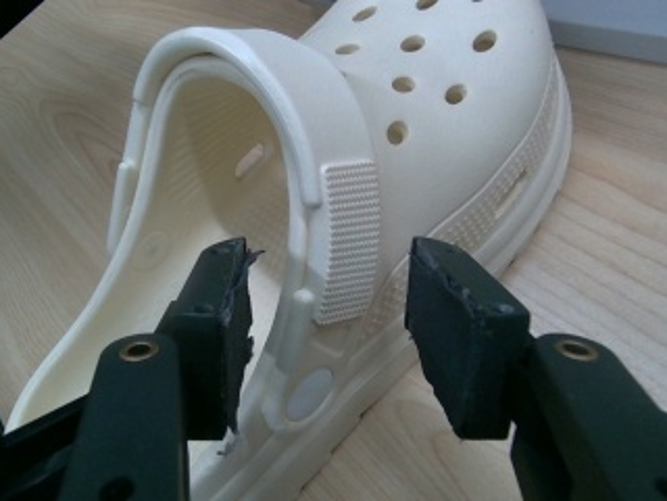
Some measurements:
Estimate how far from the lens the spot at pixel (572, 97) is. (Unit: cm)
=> 20.1 centimeters
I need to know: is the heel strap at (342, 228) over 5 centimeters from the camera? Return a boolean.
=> True
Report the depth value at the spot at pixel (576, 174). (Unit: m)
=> 0.183 meters
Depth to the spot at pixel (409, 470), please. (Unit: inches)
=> 5.9 inches
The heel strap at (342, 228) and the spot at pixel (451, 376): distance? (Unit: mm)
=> 39 millimeters
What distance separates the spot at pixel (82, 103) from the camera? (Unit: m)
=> 0.305 meters
